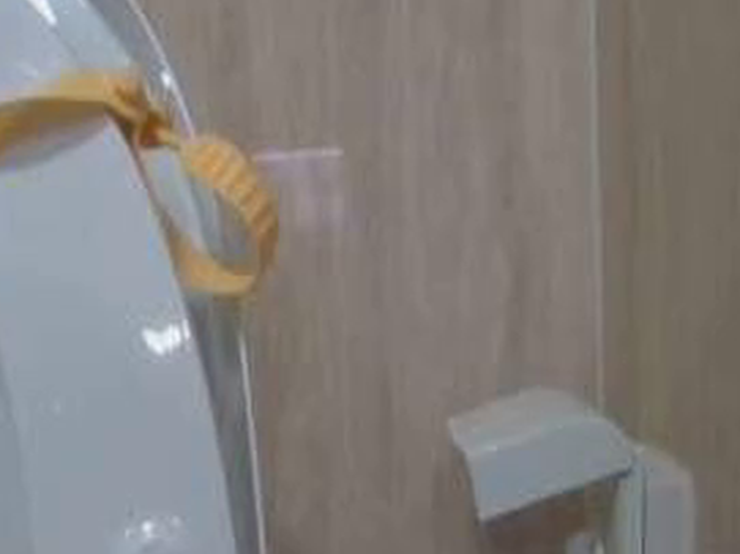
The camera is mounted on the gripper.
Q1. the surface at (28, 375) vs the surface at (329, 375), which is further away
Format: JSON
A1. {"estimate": "surface at (329, 375)"}

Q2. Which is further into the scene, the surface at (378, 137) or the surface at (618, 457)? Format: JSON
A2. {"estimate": "surface at (378, 137)"}

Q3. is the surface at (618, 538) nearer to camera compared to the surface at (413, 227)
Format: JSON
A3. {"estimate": true}

